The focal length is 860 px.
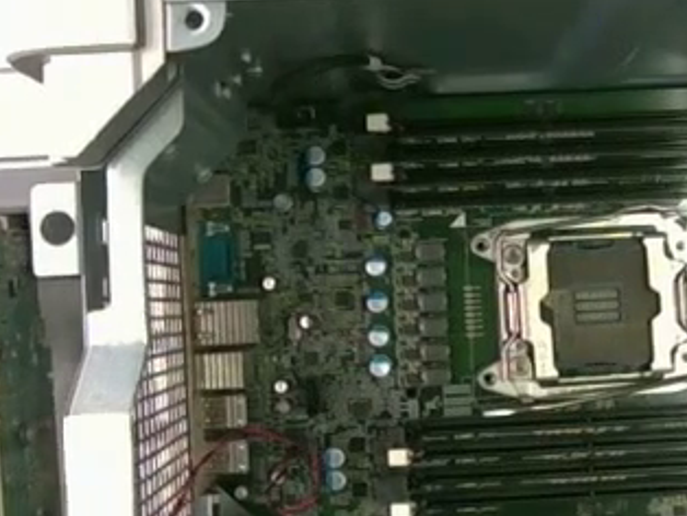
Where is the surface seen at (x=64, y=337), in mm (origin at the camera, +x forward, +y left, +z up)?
(379, 118, -34)

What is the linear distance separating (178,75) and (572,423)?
21.4 centimetres

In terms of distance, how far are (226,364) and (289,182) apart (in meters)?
0.081

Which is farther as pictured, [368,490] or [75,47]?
[368,490]

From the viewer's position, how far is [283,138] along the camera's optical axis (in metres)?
0.366

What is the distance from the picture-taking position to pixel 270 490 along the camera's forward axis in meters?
0.357

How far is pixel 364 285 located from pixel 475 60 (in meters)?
0.105

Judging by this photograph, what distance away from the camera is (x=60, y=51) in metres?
0.222

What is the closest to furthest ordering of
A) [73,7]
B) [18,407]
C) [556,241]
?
[73,7], [18,407], [556,241]

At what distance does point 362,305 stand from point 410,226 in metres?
0.038

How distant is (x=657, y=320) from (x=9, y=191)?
0.283 metres

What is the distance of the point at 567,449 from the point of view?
34.7cm

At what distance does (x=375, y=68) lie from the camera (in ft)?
1.042

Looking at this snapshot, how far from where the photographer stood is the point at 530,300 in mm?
348

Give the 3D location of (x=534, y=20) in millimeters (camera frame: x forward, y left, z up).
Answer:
(255, -57, 71)

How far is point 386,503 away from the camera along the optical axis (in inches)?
13.88

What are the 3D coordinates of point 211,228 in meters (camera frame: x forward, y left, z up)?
(0.358, 0.053, 0.012)

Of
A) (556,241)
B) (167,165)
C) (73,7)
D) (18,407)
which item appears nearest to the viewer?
(73,7)

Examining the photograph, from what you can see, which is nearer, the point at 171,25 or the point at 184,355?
the point at 171,25

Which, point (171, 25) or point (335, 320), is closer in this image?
point (171, 25)

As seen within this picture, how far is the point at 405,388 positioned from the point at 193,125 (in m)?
0.155

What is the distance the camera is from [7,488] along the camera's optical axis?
30.9 centimetres

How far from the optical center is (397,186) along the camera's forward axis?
35.8cm
